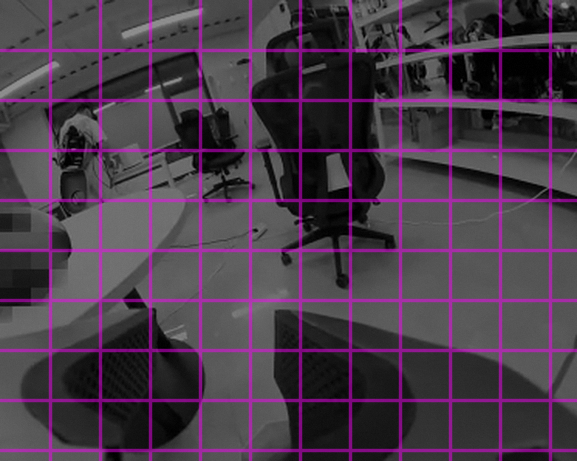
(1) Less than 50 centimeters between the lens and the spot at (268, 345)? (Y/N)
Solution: N
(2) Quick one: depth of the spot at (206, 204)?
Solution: 285 centimeters
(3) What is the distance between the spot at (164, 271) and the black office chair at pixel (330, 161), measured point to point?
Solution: 148 centimeters
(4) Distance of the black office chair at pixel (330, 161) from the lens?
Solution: 104 centimeters
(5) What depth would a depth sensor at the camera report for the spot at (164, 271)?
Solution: 170 centimeters
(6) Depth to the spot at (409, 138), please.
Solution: 270 centimeters
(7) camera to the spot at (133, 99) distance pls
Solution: 379 centimeters
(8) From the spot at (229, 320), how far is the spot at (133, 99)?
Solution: 510 centimeters
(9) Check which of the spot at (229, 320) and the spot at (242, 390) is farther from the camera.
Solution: The spot at (229, 320)
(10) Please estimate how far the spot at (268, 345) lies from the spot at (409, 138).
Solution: 274 centimeters
